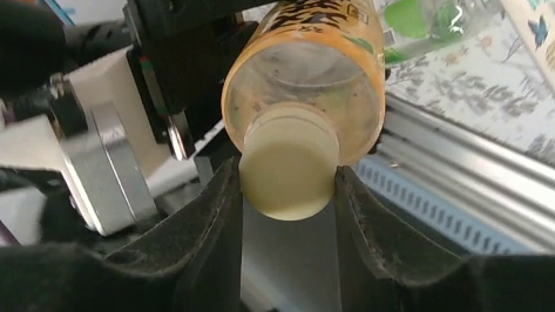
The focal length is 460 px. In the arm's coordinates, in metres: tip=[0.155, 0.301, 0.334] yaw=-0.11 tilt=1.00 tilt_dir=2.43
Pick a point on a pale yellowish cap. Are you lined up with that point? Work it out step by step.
Pale yellowish cap: at (286, 167)
Where the gripper would land if lowered vertically: (291, 171)
Gap right in the picture ≈ 0.007 m
Gap up in the picture ≈ 0.007 m
Picture right, in the arm's axes = (cos(yaw), sin(yaw)) = (cos(-0.11), sin(-0.11)) = (0.994, -0.110)
Picture up, in the arm's axes = (-sin(yaw), cos(yaw)) = (0.110, 0.994)
Move = gap right × picture right + gap up × picture up = 0.007 × (0.994, -0.110) + 0.007 × (0.110, 0.994) = (0.008, 0.006) m
New position = tip + move = (0.155, 0.301) + (0.008, 0.006) = (0.163, 0.307) m
Distance to move = √(0.008² + 0.006²) = 0.010 m
Lined up (within 0.02 m)? 0.010 < 0.02, so yes
